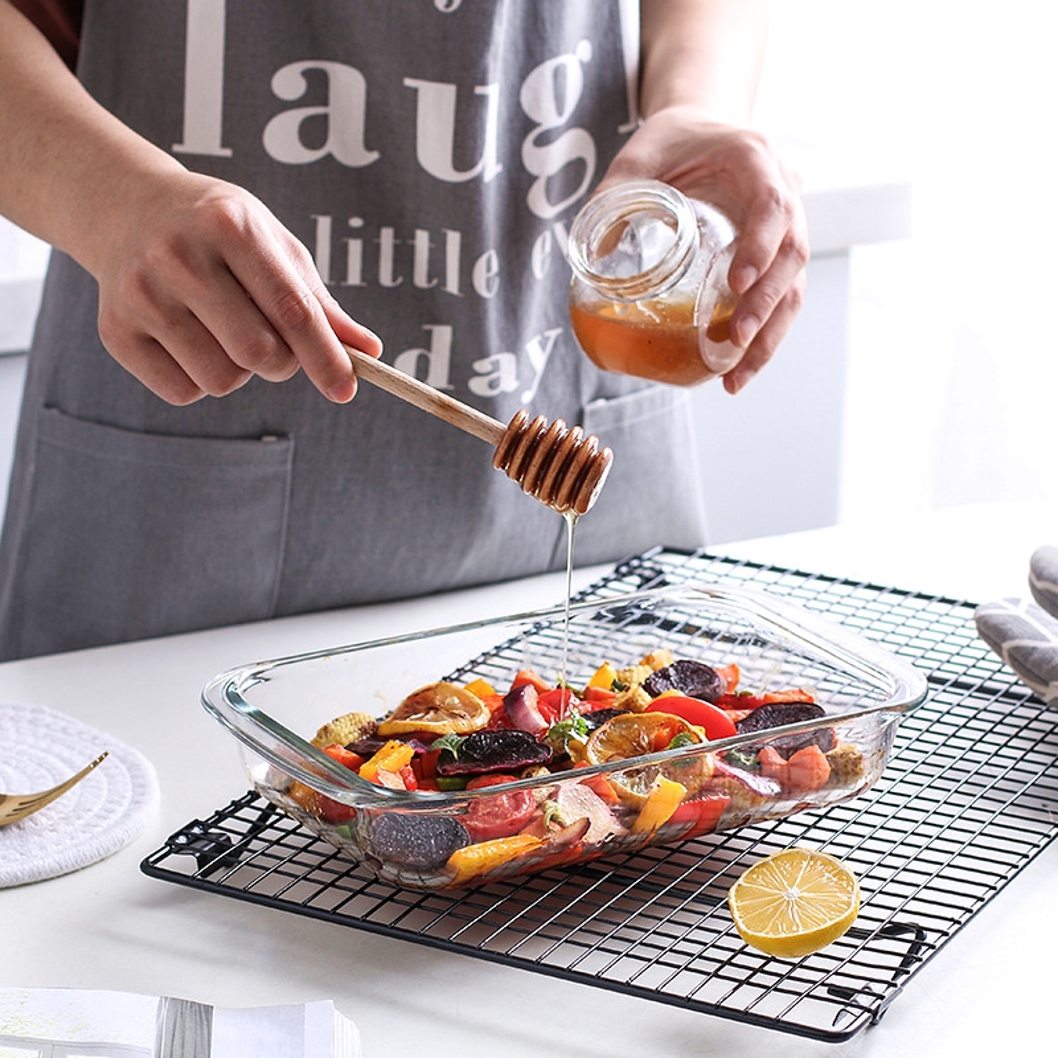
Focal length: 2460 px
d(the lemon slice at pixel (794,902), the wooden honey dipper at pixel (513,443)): 245 mm
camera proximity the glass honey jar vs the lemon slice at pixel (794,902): the lemon slice
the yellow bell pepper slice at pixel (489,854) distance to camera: 1040 mm
